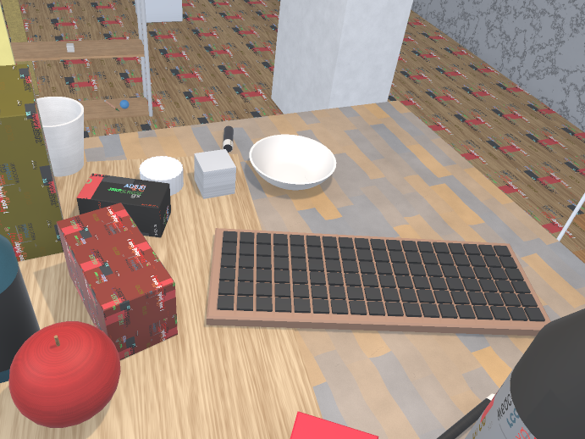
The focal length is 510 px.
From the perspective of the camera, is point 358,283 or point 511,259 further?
point 511,259

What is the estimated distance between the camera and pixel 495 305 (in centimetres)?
54.3

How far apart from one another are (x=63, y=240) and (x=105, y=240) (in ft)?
0.152

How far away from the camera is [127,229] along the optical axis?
0.481 m

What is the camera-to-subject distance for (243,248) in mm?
561

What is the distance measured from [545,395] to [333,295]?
268mm

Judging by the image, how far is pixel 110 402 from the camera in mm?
428

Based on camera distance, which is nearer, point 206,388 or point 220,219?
point 206,388

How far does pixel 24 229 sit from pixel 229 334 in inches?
9.12

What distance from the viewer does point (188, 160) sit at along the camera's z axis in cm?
70.3

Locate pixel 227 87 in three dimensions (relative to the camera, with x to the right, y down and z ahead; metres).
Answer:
(-0.331, -0.669, 2.590)

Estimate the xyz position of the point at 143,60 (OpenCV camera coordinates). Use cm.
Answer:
(-66.8, -71.1, 228.4)

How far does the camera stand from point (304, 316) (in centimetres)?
50.3

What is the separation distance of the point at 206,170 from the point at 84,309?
0.707 feet

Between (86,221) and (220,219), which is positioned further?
(220,219)

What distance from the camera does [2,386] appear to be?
428 mm

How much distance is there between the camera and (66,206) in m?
0.605
